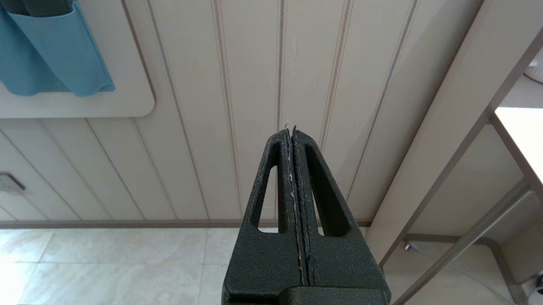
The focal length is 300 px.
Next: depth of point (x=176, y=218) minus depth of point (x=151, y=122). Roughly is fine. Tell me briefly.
Point (x=176, y=218) is more remote from the camera than point (x=151, y=122) by 34 centimetres.
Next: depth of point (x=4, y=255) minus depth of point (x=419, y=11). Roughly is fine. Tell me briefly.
Point (x=4, y=255) is more remote from the camera than point (x=419, y=11) by 52 centimetres.
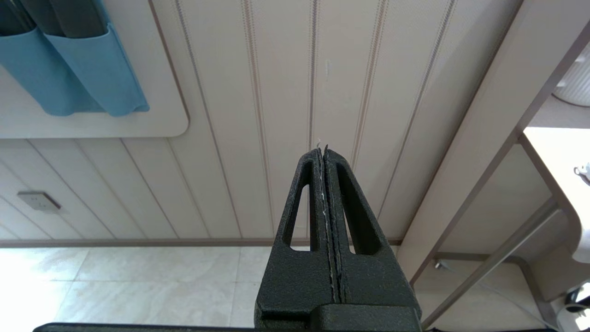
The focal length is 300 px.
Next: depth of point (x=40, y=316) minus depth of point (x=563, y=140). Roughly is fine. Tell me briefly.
Point (x=40, y=316) is more remote from the camera than point (x=563, y=140) by 53 centimetres.
